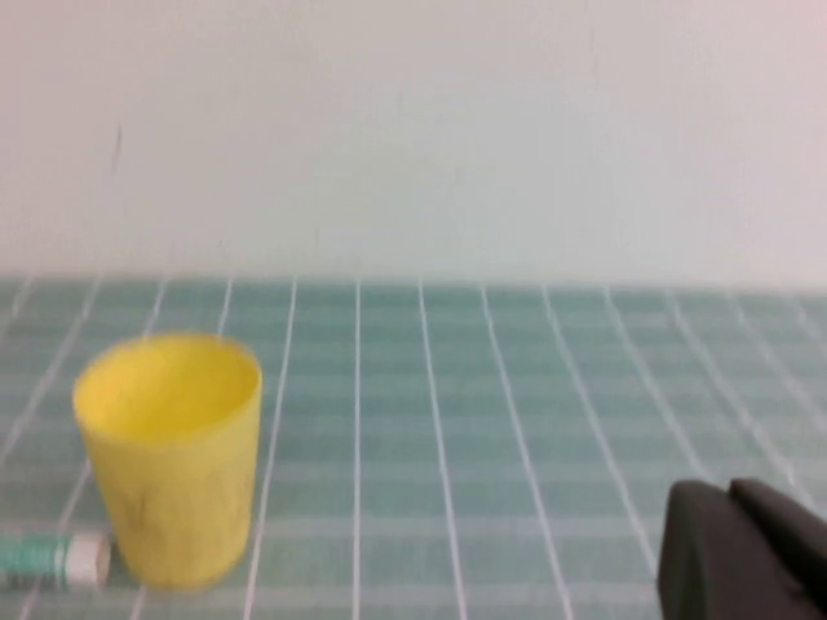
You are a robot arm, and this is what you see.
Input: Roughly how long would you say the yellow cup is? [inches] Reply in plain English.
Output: Around 4.7 inches long.
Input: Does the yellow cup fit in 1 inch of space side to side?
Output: nope
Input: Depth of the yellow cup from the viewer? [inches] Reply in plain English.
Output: 12.7 inches from the camera.
